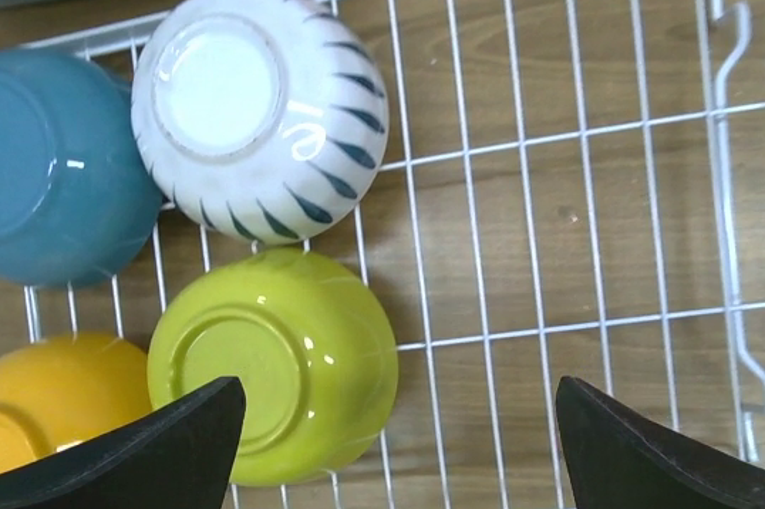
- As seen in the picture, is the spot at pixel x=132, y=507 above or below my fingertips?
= Below
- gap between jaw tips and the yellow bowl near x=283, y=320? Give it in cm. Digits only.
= 9
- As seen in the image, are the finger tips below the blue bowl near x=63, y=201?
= Yes
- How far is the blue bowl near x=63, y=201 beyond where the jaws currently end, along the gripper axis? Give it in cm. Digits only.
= 11
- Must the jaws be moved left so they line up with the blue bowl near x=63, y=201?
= Yes
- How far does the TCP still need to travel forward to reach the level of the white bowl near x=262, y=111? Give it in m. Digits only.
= 0.11
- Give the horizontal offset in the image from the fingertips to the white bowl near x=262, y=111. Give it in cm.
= left by 5
